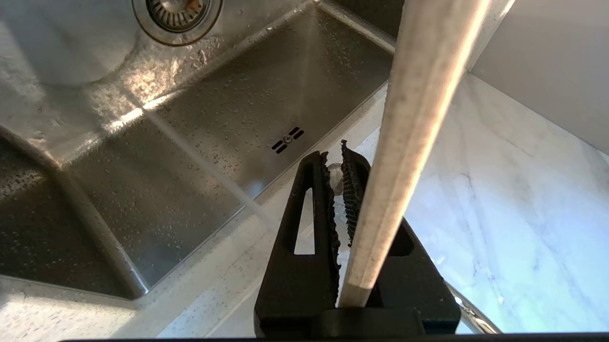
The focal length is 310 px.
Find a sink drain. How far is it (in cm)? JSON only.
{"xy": [176, 22], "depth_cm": 38.1}
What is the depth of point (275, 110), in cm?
43.7
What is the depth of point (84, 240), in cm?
30.8
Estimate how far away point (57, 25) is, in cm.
29.4
